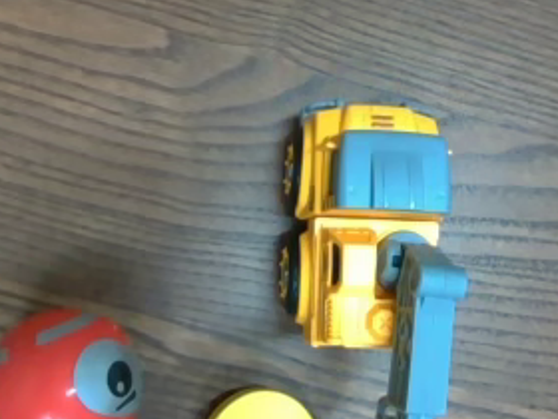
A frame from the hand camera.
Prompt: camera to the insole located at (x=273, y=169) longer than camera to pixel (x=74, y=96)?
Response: Not in frame

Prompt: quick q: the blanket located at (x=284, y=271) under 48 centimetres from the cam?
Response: No blanket in view

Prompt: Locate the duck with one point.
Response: Not found

